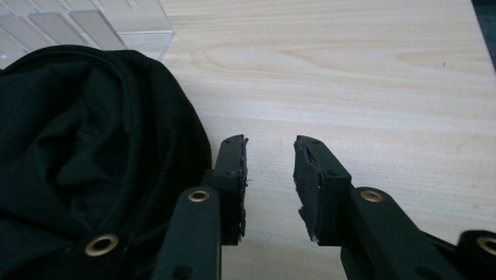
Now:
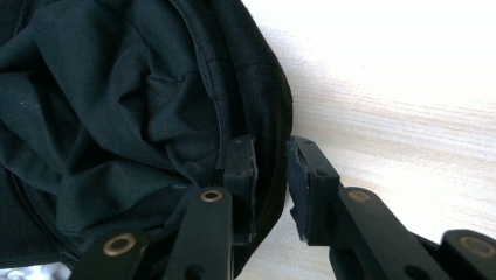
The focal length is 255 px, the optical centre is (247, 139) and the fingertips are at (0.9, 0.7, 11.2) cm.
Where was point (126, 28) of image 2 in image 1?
[75, 100]
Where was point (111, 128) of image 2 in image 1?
[18, 180]
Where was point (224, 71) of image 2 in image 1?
[144, 111]
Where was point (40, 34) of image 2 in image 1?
out of view
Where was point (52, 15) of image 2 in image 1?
[7, 80]
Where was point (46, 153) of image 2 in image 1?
out of view
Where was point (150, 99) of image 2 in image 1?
[73, 150]
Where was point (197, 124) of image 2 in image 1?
[113, 170]
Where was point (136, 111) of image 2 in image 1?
[51, 153]
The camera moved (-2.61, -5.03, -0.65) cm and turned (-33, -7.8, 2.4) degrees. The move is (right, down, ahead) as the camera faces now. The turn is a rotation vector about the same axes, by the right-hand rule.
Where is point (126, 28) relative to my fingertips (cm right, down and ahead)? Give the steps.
Same point in image 1: (75, 100)
Lens distortion: small
With the camera's turn undone = (75, 100) rotated by (33, 7.8, -2.4) degrees = (76, -65)
Shift in y = -65 − 28 = -93 px
Pixels from centre = -65 − 139 = -204 px
Depth = (focal length × move down − pixels from centre × move ahead) / shift = (255 × (-5.03) − (-204) × (-0.65)) / (-93) = (-1282.65 − 132.6) / (-93) = -1415.25 / (-93) = 15.2 cm
Right of the camera = (x − centre x) × depth / focal length = (126 − 247) × 15.2 / 255 = -7.2 cm
Down from the camera = (y − centre y) × depth / focal length = (28 − 139) × 15.2 / 255 = -6.6 cm
Offset = (right, down, depth) − fingertips = (-7.2, -6.6, 15.2) − (0.9, 0.7, 11.2) = (-8.1, -7.3, 4.0) cm
Would closing now pinch that exact spot? no
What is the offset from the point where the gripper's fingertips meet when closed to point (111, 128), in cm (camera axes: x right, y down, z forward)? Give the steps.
Same point in image 1: (18, 180)
Lens distortion: small
With the camera's turn undone = (18, 180) rotated by (33, 7.8, -2.4) degrees = (61, 39)
Shift in y = 39 − 128 = -89 px
Pixels from centre = 39 − 139 = -100 px
Depth = (focal length × move down − pixels from centre × move ahead) / shift = (255 × (-5.03) − (-100) × (-0.65)) / (-89) = (-1282.65 − 65) / (-89) = -1347.65 / (-89) = 15.1 cm
Right of the camera = (x − centre x) × depth / focal length = (111 − 247) × 15.1 / 255 = -8.1 cm
Down from the camera = (y − centre y) × depth / focal length = (128 − 139) × 15.1 / 255 = -0.7 cm
Offset = (right, down, depth) − fingertips = (-8.1, -0.7, 15.1) − (0.9, 0.7, 11.2) = (-9.0, -1.4, 3.9) cm
Would closing now pinch that exact spot? no
